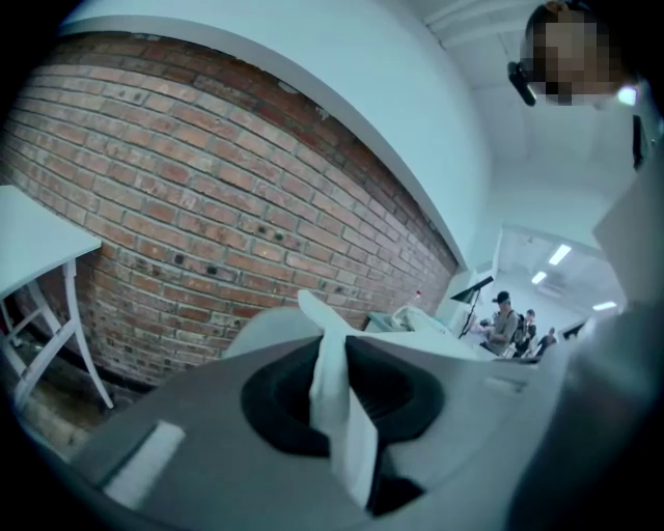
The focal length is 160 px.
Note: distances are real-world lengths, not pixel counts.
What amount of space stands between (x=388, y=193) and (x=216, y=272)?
78.5 centimetres

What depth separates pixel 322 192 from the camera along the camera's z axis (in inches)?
21.38

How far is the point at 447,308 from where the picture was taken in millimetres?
1488

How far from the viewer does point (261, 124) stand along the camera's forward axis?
0.370 m

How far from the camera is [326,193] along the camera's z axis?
1.807ft

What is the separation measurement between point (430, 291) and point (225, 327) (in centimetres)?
152.5

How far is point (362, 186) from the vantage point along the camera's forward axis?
61.8 centimetres

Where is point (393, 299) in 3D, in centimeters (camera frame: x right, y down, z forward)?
(39.8, 26.7, 98.8)

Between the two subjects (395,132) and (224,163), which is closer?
(224,163)

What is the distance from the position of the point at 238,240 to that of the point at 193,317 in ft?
1.085

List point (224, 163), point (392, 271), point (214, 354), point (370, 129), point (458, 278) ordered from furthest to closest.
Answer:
1. point (458, 278)
2. point (392, 271)
3. point (214, 354)
4. point (370, 129)
5. point (224, 163)

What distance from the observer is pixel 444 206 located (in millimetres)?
769

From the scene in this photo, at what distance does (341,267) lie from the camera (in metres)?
0.686

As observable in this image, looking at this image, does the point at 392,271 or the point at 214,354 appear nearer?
the point at 214,354

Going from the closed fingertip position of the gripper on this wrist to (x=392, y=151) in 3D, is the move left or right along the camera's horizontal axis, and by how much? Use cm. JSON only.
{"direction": "right", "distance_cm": 21.0}

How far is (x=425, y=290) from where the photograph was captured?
4.067 feet

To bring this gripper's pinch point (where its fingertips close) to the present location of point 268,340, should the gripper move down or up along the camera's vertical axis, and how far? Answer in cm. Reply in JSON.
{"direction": "down", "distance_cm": 17.0}

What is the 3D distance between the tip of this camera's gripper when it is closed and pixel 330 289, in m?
0.587

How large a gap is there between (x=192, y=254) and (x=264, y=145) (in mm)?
402

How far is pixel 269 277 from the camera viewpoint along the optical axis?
533mm

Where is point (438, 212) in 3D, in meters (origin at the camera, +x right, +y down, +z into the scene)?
(0.572, -0.260, 0.748)

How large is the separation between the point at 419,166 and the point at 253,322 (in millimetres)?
837

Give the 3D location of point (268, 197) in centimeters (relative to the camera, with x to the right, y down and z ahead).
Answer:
(-20.9, -19.7, 45.7)

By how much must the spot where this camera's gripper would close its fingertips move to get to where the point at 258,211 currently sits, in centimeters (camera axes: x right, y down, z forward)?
(-24.6, -20.6, 34.5)

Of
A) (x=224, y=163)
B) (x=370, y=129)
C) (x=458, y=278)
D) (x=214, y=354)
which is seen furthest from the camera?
(x=458, y=278)

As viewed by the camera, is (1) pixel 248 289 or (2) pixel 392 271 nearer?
(1) pixel 248 289

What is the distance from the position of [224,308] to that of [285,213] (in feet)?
1.319
